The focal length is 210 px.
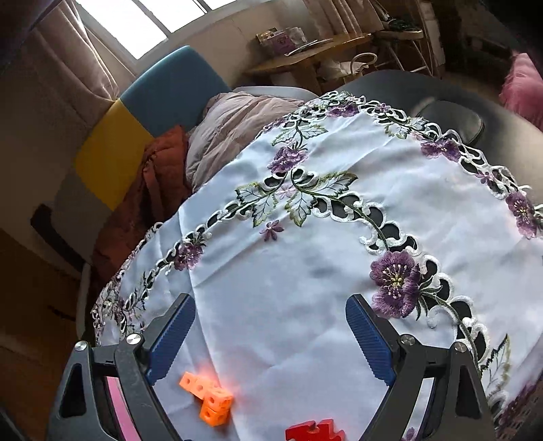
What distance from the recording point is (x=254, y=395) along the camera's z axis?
0.15 m

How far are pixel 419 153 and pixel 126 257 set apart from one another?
0.72m

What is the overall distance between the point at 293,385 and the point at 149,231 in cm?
43.6

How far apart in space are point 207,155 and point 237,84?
0.75m

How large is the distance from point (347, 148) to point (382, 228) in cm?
13.3

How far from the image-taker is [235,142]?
44.1cm

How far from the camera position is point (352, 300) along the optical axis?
0.345ft

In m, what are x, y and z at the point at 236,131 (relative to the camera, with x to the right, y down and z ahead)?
(-0.078, -0.247, 0.440)

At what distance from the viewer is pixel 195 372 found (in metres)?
0.19

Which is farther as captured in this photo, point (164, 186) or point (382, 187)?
point (164, 186)

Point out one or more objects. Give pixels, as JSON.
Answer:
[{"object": "black seat", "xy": [451, 118]}, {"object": "red block", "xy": [314, 433]}]

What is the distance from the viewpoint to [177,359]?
0.692 feet

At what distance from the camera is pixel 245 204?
290 mm

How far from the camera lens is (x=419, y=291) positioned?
0.437 feet

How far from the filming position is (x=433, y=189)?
164 millimetres

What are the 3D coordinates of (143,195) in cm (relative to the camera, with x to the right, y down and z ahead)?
(-39.9, -13.3, 56.1)

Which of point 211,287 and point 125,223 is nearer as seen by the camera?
point 211,287

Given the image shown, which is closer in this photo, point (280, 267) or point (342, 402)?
point (342, 402)
